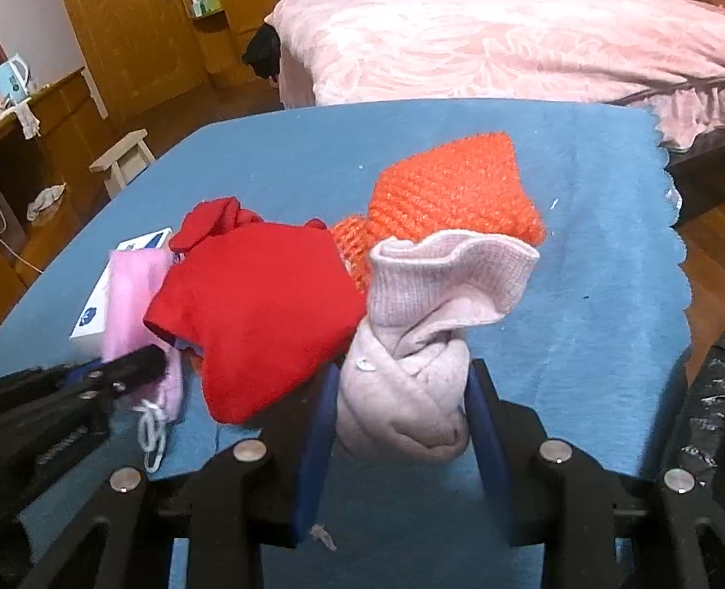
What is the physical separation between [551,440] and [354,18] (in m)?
0.771

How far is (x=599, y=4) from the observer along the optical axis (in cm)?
66.1

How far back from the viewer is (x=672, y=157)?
0.660 m

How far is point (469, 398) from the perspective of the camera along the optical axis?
11.0cm

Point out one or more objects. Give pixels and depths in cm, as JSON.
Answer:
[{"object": "balled pink sock", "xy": [408, 370], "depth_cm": 11.0}]

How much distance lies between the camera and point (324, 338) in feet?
0.576

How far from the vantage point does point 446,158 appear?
0.257 meters

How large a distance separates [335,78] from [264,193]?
31.0 cm

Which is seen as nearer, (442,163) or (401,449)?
(401,449)

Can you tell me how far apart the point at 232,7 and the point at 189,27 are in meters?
0.662

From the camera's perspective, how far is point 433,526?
0.147 meters

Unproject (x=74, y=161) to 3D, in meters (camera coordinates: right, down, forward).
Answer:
(-1.346, -0.580, 1.541)

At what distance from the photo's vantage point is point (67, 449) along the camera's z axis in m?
0.112

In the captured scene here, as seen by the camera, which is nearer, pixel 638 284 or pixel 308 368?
pixel 308 368

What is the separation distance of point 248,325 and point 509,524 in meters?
0.126

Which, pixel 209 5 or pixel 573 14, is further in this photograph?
pixel 209 5

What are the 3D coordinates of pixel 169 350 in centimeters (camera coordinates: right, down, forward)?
(-10.5, 3.1, 21.1)

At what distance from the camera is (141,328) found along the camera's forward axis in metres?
0.199
